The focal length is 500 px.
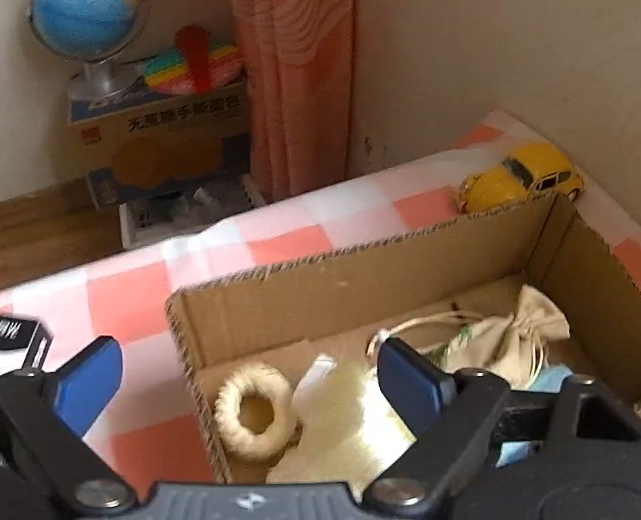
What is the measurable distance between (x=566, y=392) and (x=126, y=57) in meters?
1.070

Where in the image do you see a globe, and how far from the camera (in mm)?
(87, 8), 682 mm

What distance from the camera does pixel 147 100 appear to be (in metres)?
0.818

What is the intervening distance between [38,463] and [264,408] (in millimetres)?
190

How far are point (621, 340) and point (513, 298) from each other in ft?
0.256

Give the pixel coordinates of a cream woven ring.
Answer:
(255,410)

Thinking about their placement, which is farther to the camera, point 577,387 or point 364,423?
point 364,423

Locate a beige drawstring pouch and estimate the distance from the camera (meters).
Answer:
(519, 326), 0.246 meters

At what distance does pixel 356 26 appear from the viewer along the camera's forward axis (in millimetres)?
710

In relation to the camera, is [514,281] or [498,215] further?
[514,281]

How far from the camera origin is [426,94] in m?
0.609

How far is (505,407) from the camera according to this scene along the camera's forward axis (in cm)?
9.3

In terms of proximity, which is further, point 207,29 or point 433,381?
point 207,29

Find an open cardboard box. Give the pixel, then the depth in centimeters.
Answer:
(322, 286), 24.8 centimeters

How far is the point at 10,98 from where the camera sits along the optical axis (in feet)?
2.928

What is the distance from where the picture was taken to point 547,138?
0.439 metres

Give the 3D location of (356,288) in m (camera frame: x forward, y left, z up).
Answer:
(0.259, -0.019, -0.014)

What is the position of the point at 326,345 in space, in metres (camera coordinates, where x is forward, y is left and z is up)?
(0.277, -0.004, -0.047)

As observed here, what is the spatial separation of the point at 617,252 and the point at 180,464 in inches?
12.88

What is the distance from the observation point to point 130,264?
0.318 m

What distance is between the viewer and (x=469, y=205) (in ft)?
1.169
